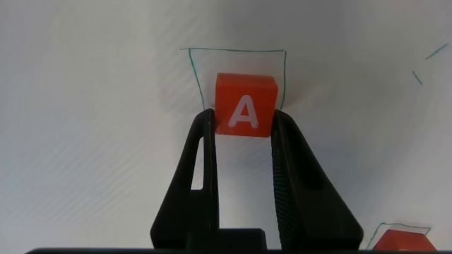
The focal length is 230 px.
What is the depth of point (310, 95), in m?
0.123
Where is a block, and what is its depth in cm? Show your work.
Pixel: (245, 92)
Edge pixels: (214, 103), (275, 107)
Span in the image = sqrt((275 - 214)^2 + (107 - 103)^2) = 61 px
Physical span ≈ 2.9 cm
Distance from the camera = focal length * physical span / span in the image = 230 * 2.9 / 61 = 10.9 cm
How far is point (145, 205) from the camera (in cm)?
17.0
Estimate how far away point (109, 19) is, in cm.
10.7
